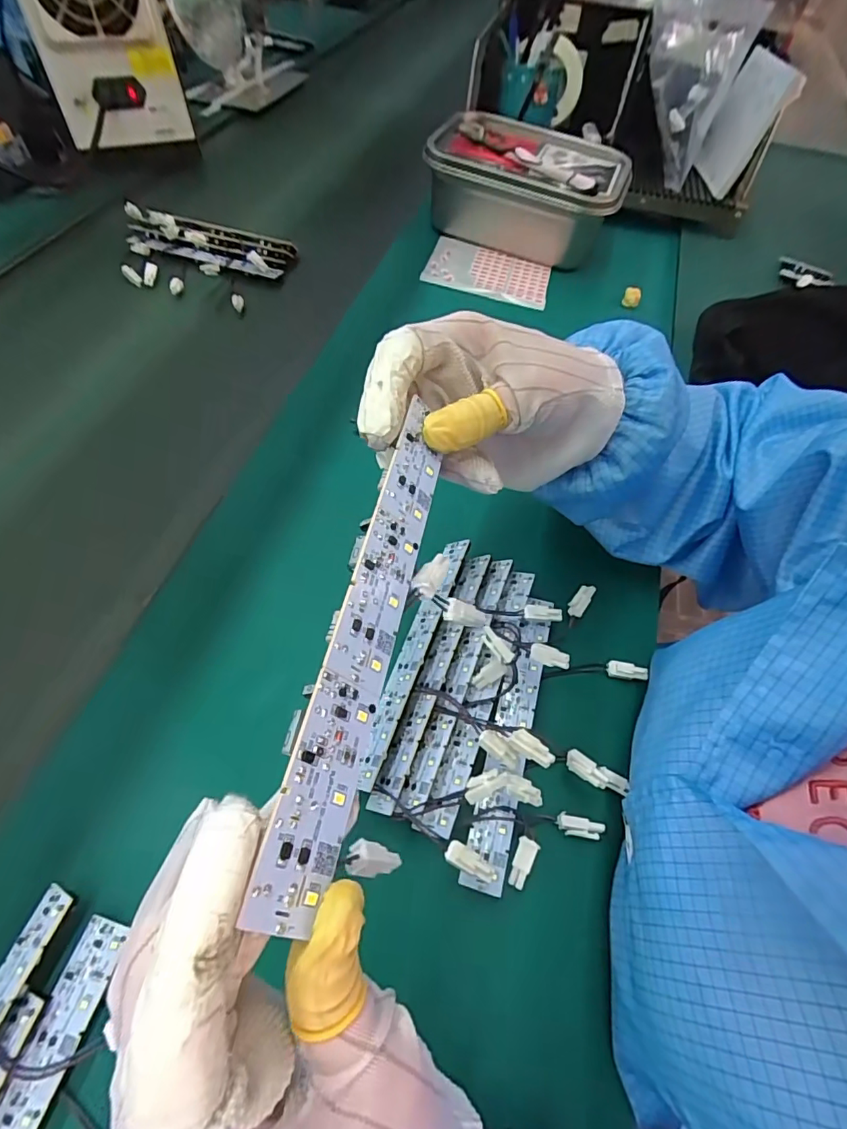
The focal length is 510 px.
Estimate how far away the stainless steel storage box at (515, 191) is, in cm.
65.0
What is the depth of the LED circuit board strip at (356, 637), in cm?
17.0
